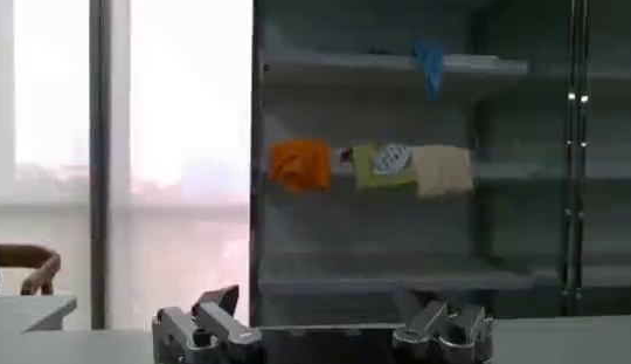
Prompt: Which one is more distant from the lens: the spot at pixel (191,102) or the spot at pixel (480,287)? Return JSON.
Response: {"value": "spot at pixel (191,102)"}

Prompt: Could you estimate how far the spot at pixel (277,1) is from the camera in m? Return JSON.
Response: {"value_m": 1.61}

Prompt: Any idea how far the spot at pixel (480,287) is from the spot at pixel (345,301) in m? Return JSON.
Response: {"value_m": 0.52}

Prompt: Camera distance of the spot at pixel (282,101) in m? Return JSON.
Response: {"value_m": 1.59}

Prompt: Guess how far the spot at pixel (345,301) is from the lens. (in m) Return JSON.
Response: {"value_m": 1.54}

